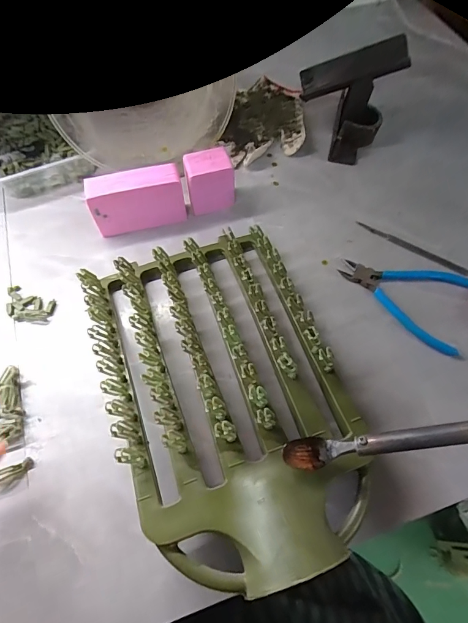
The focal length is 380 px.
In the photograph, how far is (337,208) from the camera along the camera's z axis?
1.701 ft

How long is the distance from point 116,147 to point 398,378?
46.2 centimetres

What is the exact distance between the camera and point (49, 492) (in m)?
0.34

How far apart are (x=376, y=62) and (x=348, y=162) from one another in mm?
124

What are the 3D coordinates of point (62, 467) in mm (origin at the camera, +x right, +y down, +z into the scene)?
(-158, 144, 354)

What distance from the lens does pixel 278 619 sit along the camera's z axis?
1.128 ft

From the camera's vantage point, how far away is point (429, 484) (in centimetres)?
34.9

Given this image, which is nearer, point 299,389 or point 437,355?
point 299,389

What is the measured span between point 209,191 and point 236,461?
0.32 m

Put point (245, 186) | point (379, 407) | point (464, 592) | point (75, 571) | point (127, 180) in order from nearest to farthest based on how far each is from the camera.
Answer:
point (75, 571), point (379, 407), point (127, 180), point (245, 186), point (464, 592)

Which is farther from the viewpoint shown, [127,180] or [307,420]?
[127,180]

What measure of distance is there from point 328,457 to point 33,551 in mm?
260

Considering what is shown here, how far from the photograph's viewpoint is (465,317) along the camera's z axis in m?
0.44

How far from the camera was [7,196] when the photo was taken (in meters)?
0.52

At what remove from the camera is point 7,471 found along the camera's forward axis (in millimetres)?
350

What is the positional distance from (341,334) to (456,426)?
0.17m

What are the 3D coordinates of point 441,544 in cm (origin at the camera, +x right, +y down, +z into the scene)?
(50.8, 57.0, 93.9)

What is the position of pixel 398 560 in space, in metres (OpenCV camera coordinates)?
(0.417, 0.633, 0.975)

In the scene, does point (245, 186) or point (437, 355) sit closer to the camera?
point (437, 355)

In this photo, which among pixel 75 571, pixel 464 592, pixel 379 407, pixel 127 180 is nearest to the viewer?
pixel 75 571

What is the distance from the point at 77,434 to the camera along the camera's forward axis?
0.37 m

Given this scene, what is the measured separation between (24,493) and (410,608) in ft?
1.29

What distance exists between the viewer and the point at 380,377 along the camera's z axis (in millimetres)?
401
